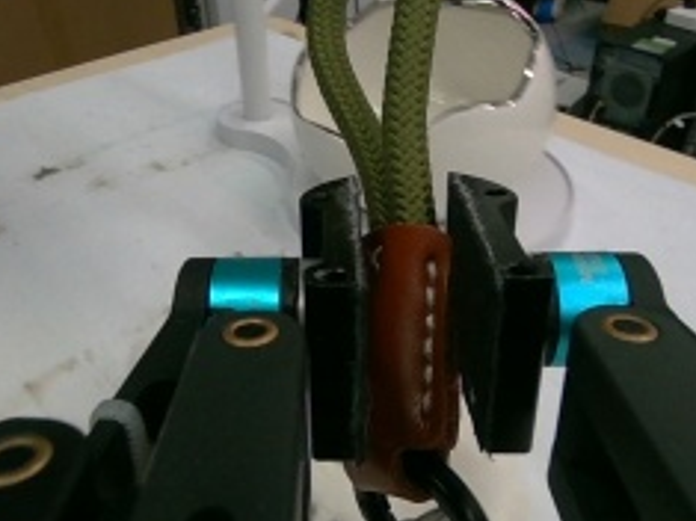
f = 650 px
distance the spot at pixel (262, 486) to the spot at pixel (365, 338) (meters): 0.041
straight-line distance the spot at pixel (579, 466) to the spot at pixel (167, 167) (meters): 0.387
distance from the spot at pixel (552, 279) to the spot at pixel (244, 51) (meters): 0.380
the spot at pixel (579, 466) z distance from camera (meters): 0.076
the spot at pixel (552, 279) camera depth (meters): 0.082
